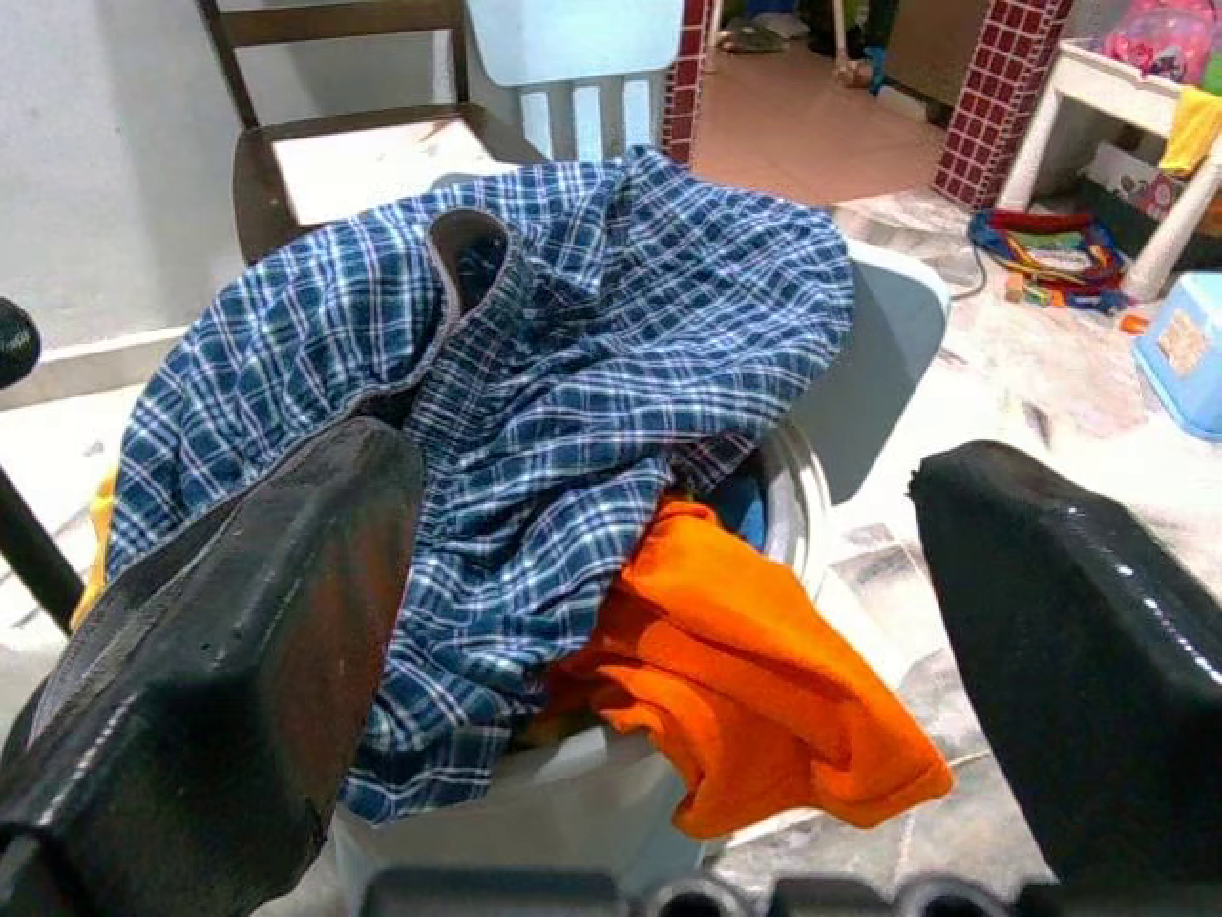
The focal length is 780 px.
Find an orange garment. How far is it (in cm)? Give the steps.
Pixel: (745, 688)
Edge pixels: (685, 797), (825, 621)
Span in pixels = √((825 - 685)² + (797 - 621)²) = 225 px
True span ≈ 8.7 cm
Distance from the camera = focal length · true span / span in pixels = 780 · 8.7 / 225 = 30.2 cm
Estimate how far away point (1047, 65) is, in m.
1.721
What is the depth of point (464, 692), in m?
0.258
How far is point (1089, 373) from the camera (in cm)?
147.3
